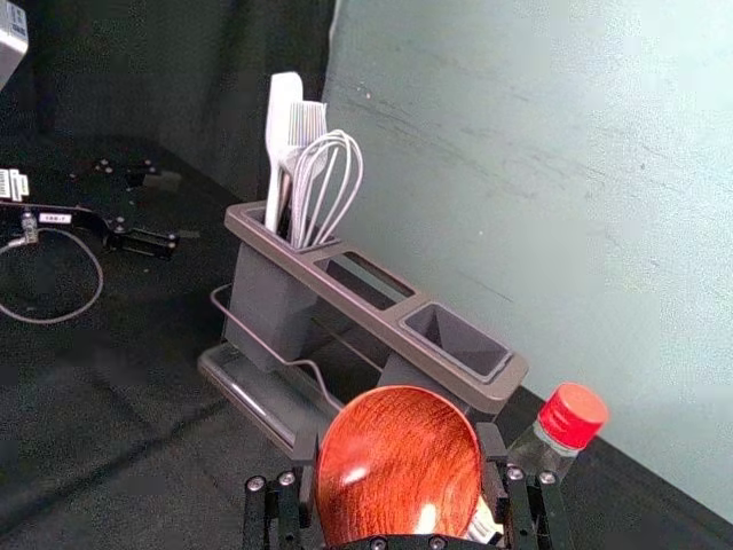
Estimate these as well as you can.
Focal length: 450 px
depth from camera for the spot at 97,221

Roughly 38.3 centimetres from the viewpoint.

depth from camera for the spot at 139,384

Roughly 38.3 centimetres from the viewpoint.

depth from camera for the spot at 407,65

Roughly 84.4 centimetres from the viewpoint.

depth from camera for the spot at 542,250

Roughly 79.1 centimetres from the viewpoint.

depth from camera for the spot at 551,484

Roughly 12.8 centimetres from the viewpoint.

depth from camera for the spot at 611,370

Roughly 77.9 centimetres from the viewpoint.

